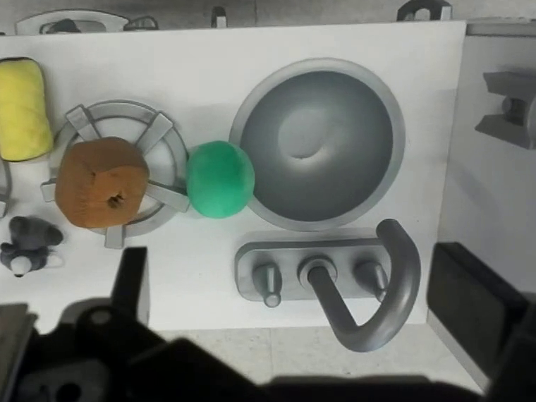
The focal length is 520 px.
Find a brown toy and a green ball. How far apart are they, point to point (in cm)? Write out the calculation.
Brown toy: at (103, 170), depth ≈ 41.6 cm
Green ball: at (218, 166), depth ≈ 45.2 cm
Difference across the image ≈ 9.4 cm
Depth difference = 45.2 − 41.6 = 3.6 cm
Distance = √(difference across the image² + depth difference²) = √(9.4² + 3.6²) = 10.1 cm
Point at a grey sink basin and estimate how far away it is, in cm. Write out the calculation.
Location: (319, 131)
Opposite edges: (296, 62), (344, 223)
Apparent span = √((344 − 296)² + (223 − 62)²) = 168 px
Real span ≈ 16.8 cm
Distance from the camera = focal length × real span / apparent span = 520 × 16.8 / 168 = 52.0 cm
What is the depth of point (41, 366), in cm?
10.8
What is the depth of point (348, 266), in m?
0.53
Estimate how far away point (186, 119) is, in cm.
50.0
